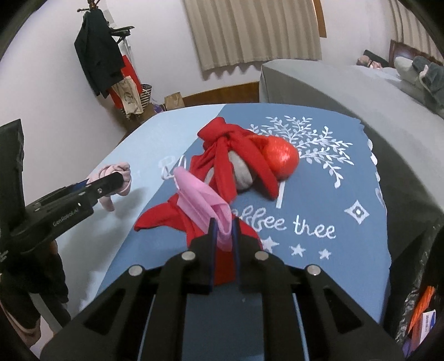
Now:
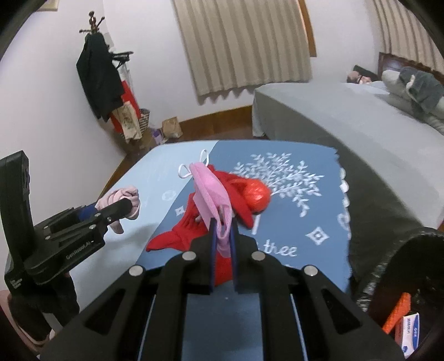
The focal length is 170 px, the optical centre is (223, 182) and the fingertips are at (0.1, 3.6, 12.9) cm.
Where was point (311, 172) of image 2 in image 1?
[337, 139]
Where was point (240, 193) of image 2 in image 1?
[260, 152]
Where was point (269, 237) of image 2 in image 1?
[299, 212]
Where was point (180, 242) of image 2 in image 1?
[178, 217]
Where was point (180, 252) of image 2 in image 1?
[178, 235]
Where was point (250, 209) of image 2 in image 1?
[274, 173]
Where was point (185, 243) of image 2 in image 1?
[184, 219]
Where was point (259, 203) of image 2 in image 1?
[285, 166]
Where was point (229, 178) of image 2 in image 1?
[246, 133]
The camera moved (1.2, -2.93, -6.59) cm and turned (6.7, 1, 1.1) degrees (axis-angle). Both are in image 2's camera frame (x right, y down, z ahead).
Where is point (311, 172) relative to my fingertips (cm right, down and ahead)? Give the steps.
Match in image 1: (337, 139)
Lens distortion: too large to triangulate
Depth by eye ≈ 31.4 cm
Right of the camera ≈ 17.9 cm
Down from the camera ≈ -2.0 cm
Offset = (right, down, depth) - fingertips = (17.9, -2.0, 31.4) - (0.1, 3.6, 12.9) = (17.8, -5.6, 18.5) cm
Would the fingertips close on that exact spot? no
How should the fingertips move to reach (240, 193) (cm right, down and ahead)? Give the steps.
Match in image 1: (260, 152)
Lens distortion: small
Corrected for the turn = (260, 152) rotated by (-6.7, -1, -1.1) degrees = (256, 172)
Disparity in y = 172 - 193 = -21 px
Pixels from centre = 172 - 182 = -10 px
Depth = (focal length * move down - pixels from centre * move ahead) / disparity = (170 * (-2.93) - (-10) * (-6.59)) / (-21) = (-498.1 - 65.9) / (-21) = -564 / (-21) = 26.9 cm
Right of the camera = (x - centre x) * depth / focal length = (240 - 223) * 26.9 / 170 = 2.7 cm
Down from the camera = (y - centre y) * depth / focal length = (193 - 182) * 26.9 / 170 = 1.7 cm
Offset = (right, down, depth) - fingertips = (2.7, 1.7, 26.9) - (0.1, 3.6, 12.9) = (2.6, -1.9, 14.0) cm
Would the fingertips close on that exact spot? no
